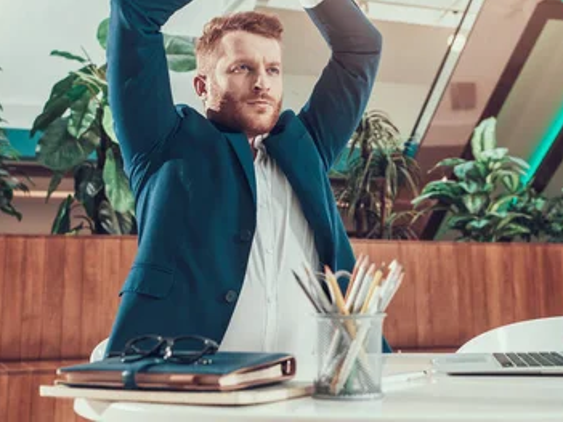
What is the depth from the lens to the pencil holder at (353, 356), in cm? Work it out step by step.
Edges: (349, 315), (349, 398)
Real size parallel to the image plane ≈ 9.2 cm
Apparent size = 398 - 315 = 83 px
Focal length ≈ 880 px
Distance from the camera = focal length * real size / apparent size = 880 * 9.2 / 83 = 97.5 cm
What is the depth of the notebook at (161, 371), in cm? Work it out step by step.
Edges: (58, 371), (296, 371)
Real size parallel to the image plane ≈ 25.7 cm
Apparent size = 296 - 58 = 238 px
Distance from the camera = focal length * real size / apparent size = 880 * 25.7 / 238 = 95.0 cm
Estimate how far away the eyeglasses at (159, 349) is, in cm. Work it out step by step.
Edges: (123, 348), (217, 350)
Real size parallel to the image plane ≈ 10.8 cm
Apparent size = sqrt((217 - 123)^2 + (350 - 348)^2) = 94 px
Distance from the camera = focal length * real size / apparent size = 880 * 10.8 / 94 = 101.1 cm
